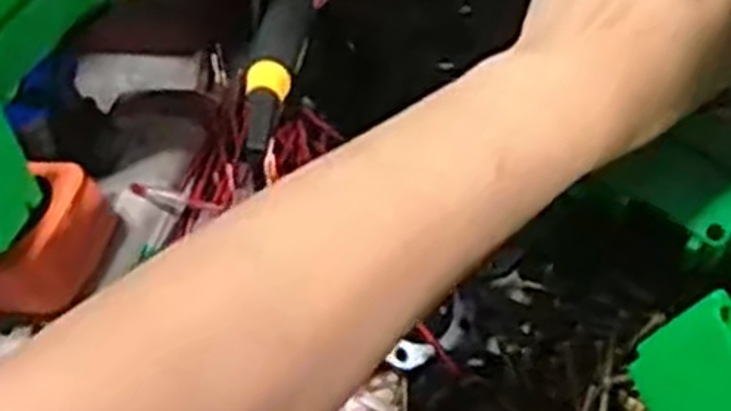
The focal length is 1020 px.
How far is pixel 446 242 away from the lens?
1.038ft

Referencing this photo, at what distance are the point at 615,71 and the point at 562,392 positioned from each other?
137mm

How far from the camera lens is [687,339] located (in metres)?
0.333

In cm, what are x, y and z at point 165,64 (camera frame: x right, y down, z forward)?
(-11.3, -7.9, 59.4)

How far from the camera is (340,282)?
0.971ft

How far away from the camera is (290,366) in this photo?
0.918ft

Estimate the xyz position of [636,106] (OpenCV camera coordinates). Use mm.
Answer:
(95, -34, 360)

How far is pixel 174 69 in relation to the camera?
23.41 inches

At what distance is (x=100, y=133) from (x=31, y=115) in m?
0.031

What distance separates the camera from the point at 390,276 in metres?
0.303

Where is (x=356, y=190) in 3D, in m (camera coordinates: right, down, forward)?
(-0.003, -0.004, 0.317)

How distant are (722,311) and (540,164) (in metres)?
0.076

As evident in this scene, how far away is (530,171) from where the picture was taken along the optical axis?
0.336m

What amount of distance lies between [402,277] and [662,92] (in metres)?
0.125

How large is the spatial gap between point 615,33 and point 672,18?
0.068 feet

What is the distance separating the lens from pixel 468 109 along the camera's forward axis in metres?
0.342

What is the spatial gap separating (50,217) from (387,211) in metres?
0.172

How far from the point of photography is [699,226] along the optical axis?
39.9 cm
